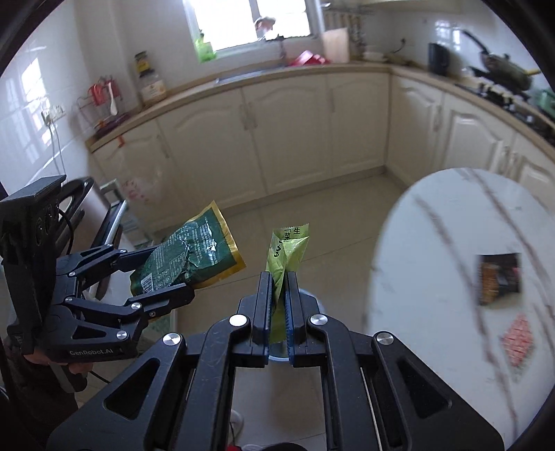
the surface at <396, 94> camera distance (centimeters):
95
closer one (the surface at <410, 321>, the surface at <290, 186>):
surface at <410, 321>
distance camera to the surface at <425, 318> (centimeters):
15
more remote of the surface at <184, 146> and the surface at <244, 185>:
surface at <244, 185>
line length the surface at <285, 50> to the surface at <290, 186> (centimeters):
100
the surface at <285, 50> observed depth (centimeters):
113
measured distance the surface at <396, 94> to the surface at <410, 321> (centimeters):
131
